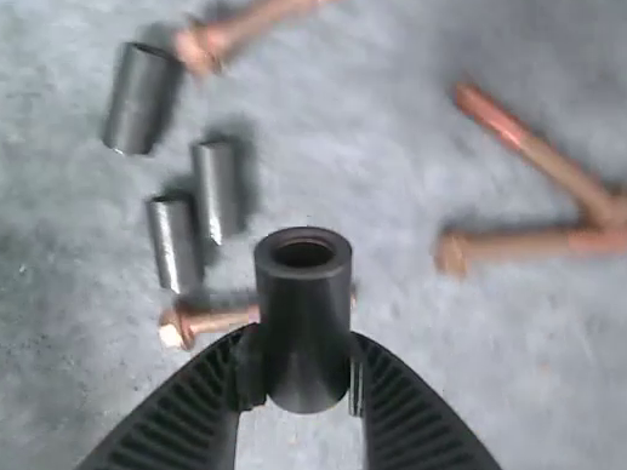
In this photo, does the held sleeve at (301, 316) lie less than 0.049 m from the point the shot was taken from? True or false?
false

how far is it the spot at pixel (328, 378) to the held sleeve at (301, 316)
around 0.018 m

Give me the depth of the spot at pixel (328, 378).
around 0.119 m

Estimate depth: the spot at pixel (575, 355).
around 0.221 m

